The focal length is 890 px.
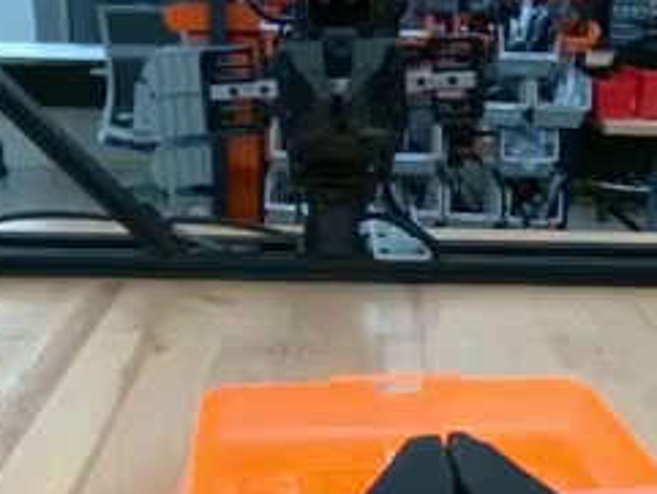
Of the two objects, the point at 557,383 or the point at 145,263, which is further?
the point at 145,263

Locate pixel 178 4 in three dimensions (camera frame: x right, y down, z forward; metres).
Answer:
(-0.427, -0.689, 2.599)

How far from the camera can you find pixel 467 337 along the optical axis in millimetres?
633

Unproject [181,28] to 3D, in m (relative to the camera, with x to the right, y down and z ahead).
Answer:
(-0.423, -0.624, 2.616)

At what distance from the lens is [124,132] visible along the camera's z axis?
349.4 cm

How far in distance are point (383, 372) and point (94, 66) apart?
3.510 meters

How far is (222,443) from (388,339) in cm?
19.2

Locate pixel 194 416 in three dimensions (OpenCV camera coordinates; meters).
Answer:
(-0.078, 0.099, 0.511)

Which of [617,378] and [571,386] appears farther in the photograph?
[617,378]

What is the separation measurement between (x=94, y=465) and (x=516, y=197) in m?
1.949

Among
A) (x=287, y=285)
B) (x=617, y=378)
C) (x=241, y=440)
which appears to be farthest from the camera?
(x=287, y=285)

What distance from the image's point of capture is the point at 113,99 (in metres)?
3.517

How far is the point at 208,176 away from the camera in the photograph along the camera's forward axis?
264.6 cm

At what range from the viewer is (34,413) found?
50.9 cm

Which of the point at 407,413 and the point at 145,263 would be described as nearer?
the point at 407,413

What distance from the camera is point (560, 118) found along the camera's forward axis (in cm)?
213.7

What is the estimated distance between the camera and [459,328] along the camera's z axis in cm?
65.1

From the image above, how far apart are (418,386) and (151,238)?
0.342 meters

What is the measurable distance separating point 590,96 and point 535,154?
0.200 m

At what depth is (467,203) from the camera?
231.5cm

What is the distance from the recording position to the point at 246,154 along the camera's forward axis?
101.68 inches

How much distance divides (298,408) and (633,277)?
1.293 ft

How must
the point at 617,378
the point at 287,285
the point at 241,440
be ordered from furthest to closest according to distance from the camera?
the point at 287,285
the point at 617,378
the point at 241,440
